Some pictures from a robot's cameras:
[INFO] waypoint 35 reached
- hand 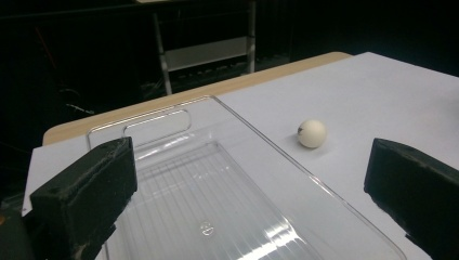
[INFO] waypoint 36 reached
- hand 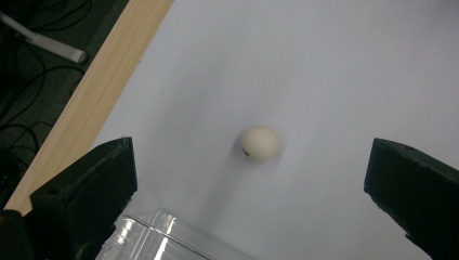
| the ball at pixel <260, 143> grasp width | 1.6 in. |
